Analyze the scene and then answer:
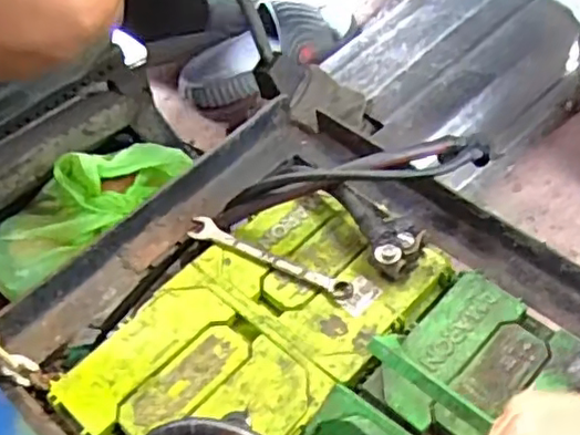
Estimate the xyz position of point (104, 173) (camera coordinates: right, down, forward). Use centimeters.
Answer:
(-19.6, -4.6, 76.6)

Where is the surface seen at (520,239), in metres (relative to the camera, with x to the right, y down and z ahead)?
(0.188, 0.018, 0.550)

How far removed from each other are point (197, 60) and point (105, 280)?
43.7cm

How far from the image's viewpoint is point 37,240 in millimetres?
785

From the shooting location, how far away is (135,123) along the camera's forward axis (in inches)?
32.70

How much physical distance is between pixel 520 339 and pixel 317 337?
0.156 metres

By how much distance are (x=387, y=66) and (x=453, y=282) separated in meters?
0.422

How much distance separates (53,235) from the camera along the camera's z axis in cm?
78.2

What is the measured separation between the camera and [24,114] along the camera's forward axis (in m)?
0.743

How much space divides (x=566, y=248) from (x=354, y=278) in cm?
34.8

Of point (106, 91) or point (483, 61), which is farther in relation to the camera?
point (483, 61)

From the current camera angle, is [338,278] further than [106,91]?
No

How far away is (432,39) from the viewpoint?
927mm

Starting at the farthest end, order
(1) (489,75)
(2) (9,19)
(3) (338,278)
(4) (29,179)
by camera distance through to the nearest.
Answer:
(1) (489,75)
(4) (29,179)
(3) (338,278)
(2) (9,19)

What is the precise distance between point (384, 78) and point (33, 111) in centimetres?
41.3

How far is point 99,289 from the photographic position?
0.581m

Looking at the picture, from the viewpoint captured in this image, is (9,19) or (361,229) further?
(361,229)

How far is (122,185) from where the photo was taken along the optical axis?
81.0 cm

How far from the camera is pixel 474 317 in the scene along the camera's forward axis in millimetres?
528

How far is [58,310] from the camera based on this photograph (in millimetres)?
568

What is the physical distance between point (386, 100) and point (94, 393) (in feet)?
1.696

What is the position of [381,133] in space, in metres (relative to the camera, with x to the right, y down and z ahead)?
(0.110, -0.100, 0.825)

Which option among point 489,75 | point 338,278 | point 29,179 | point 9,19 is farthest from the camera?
point 489,75
